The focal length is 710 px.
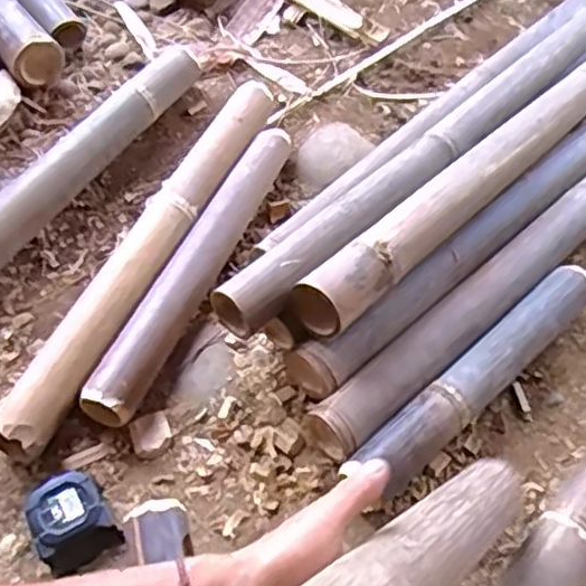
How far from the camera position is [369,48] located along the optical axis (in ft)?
3.936

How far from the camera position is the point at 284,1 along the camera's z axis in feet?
4.128

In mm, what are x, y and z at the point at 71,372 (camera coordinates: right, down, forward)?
(-224, 79, 736)

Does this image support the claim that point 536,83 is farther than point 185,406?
Yes

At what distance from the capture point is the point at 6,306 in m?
0.828

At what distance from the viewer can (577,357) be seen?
83.7 centimetres

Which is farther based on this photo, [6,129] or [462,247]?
[6,129]

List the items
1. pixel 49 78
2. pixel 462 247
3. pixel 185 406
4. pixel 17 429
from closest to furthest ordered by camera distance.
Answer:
pixel 17 429, pixel 185 406, pixel 462 247, pixel 49 78

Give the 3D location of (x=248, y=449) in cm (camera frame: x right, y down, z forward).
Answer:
(-4.5, 15.6, 74.6)

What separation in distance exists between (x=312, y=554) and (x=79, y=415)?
42.3 cm

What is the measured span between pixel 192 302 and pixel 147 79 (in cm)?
36.5

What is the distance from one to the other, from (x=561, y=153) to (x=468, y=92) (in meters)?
0.157

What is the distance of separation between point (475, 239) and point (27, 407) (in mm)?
532

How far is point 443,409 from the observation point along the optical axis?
2.400 ft

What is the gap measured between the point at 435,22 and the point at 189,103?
50.9 cm

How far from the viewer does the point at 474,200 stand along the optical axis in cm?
84.5

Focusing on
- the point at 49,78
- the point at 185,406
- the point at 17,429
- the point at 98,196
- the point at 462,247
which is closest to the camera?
the point at 17,429

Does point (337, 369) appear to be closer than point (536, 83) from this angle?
Yes

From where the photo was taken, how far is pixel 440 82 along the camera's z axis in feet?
3.873

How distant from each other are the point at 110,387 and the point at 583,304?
1.762 ft

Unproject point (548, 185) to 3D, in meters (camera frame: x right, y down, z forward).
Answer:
(0.343, -0.145, 0.940)

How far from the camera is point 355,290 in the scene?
28.35 inches

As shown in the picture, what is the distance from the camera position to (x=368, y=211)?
807mm
